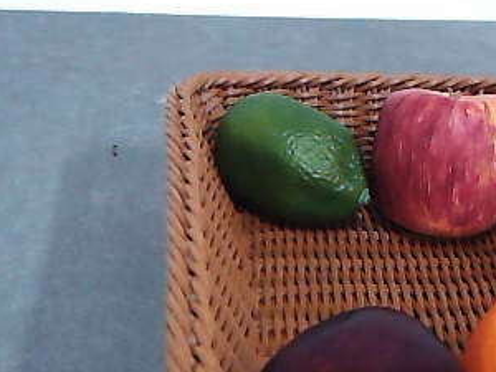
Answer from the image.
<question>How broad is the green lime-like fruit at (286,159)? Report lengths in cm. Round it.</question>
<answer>Around 8 cm</answer>
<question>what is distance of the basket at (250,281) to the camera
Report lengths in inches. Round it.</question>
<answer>Around 13 in</answer>
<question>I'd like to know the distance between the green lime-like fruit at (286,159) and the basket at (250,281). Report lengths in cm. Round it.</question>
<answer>Around 6 cm</answer>
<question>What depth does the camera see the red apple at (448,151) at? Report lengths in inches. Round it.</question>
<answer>Around 13 in</answer>
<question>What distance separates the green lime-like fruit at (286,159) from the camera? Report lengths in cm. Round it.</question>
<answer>Around 35 cm</answer>
